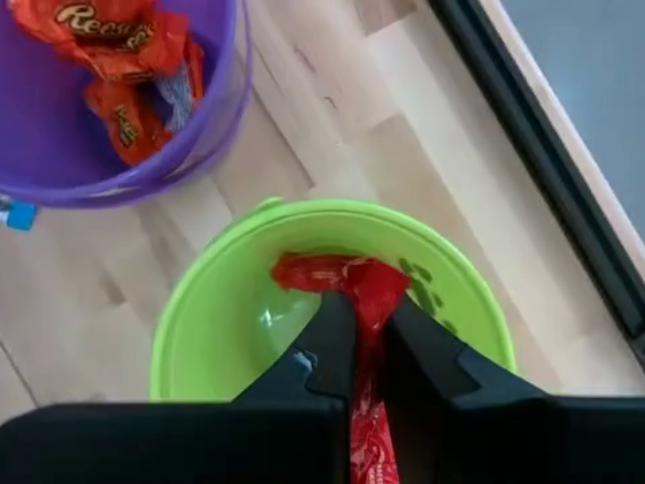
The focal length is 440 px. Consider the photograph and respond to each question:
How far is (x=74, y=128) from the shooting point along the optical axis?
27.6cm

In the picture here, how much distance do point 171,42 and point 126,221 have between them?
4.55 inches

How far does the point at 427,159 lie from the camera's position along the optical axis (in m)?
0.29

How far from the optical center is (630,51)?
112.9 centimetres

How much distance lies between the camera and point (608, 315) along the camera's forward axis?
0.28 meters

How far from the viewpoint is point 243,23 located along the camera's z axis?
289 mm

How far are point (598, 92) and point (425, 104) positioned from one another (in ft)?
3.63

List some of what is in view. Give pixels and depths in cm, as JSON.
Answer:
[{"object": "red candy", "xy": [363, 405], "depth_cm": 9.2}]

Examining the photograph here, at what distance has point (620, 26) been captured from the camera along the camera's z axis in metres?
1.13

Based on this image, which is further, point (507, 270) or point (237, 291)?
point (507, 270)

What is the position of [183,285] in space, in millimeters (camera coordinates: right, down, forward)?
(-54, 17, 172)

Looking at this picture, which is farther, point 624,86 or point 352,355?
point 624,86

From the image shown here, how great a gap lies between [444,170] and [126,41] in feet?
0.68

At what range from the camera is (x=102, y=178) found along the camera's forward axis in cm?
26.1

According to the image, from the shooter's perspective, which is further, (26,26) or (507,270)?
(507,270)

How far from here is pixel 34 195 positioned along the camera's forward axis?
0.576 feet

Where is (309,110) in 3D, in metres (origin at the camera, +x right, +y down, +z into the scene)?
(-0.008, -0.087, 0.289)

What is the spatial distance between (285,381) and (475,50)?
10.81 inches
